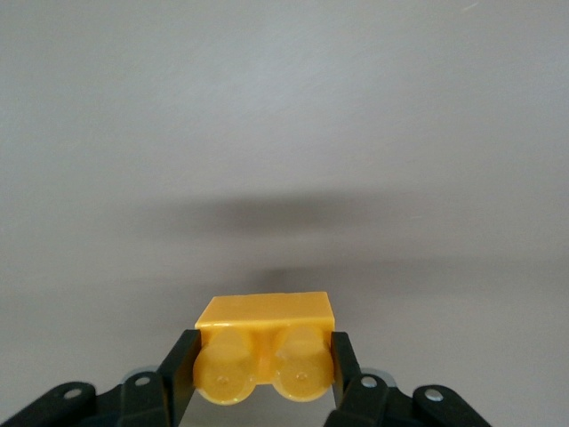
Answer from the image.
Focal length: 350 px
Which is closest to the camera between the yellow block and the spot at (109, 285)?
The yellow block
